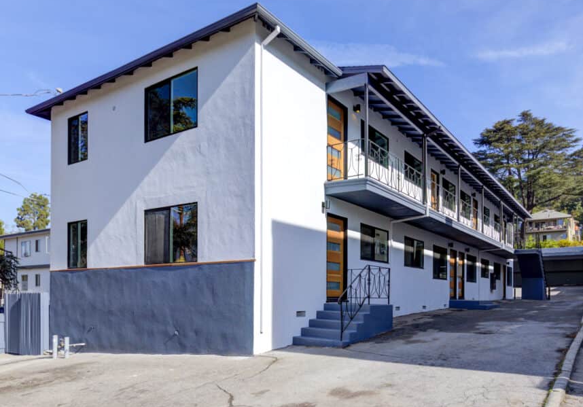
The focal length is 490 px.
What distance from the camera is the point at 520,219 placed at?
36.2 metres

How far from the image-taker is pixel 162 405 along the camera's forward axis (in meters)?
6.58

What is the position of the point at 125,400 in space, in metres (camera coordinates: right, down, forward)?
(-2.41, 2.85, 7.02)

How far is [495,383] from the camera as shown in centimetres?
651

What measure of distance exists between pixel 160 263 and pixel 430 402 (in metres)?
7.60

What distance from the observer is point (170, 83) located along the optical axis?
1205 cm

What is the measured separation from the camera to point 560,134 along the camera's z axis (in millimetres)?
44719

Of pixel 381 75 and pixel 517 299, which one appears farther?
pixel 517 299

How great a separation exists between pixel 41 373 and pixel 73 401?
307 cm

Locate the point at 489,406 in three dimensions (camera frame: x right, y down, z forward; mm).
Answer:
(2207, 2269, 5572)

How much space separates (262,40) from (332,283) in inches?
235

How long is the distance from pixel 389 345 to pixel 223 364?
3.32 metres

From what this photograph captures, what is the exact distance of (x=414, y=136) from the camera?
17078 mm

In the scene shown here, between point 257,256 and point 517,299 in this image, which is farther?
point 517,299

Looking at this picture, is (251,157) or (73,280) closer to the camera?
(251,157)

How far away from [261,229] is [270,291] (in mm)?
1281

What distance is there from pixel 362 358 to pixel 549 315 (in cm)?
854

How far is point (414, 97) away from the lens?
13486 millimetres

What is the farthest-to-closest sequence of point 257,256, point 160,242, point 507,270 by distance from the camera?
point 507,270 → point 160,242 → point 257,256

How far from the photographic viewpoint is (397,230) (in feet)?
52.4

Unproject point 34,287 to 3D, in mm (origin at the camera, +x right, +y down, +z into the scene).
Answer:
(-18428, 5983, 34572)

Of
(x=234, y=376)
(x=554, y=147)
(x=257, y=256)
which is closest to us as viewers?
(x=234, y=376)

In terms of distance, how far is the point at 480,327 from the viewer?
11993mm
